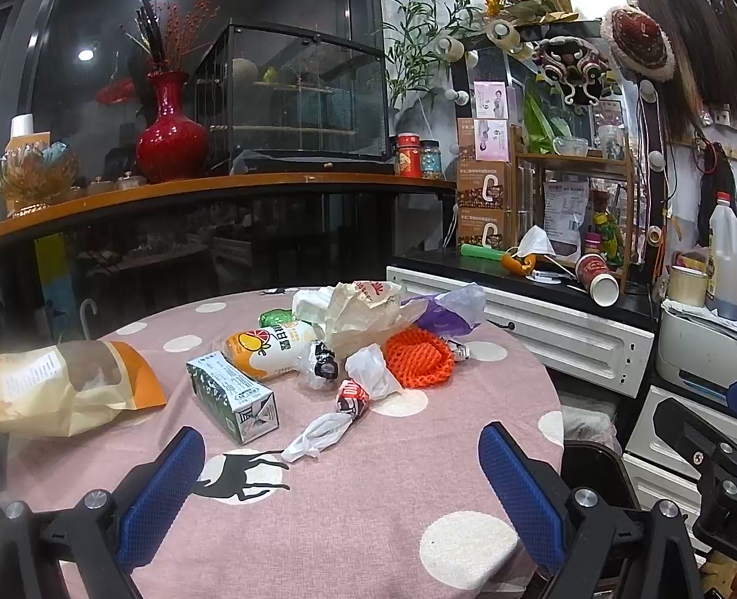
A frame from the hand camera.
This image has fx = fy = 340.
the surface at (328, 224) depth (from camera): 71.6 in
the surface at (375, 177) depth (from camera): 38.8 in
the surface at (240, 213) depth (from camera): 86.6 in
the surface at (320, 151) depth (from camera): 39.1 in
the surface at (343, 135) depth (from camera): 43.6 in
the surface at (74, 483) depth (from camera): 7.6 in
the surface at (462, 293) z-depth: 16.0 in
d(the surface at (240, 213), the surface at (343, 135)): 53.2 in
